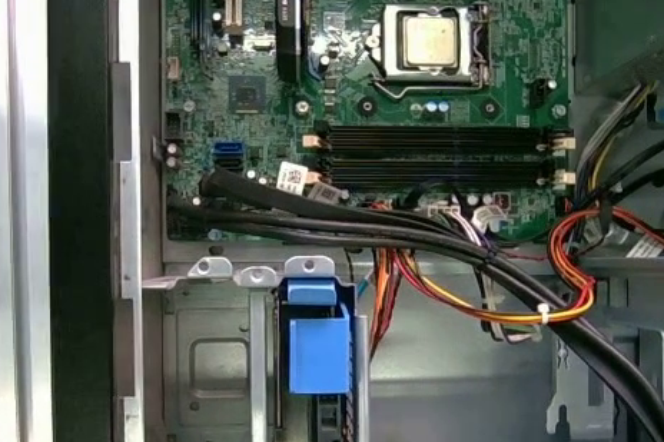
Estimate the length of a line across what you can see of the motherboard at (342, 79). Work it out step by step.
Physical size ≈ 24.3 cm
Edge pixels: (166, 79), (567, 79)
Apparent size = 567 - 166 = 401 px
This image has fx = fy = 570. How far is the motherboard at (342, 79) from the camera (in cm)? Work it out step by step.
Depth = focal length * physical size / apparent size = 570 * 24.3 / 401 = 34.5 cm
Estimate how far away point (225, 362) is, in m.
0.349
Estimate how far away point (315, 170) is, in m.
0.328
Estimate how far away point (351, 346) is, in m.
0.207
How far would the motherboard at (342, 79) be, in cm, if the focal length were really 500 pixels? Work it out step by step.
Depth = focal length * physical size / apparent size = 500 * 24.3 / 401 = 30.3 cm
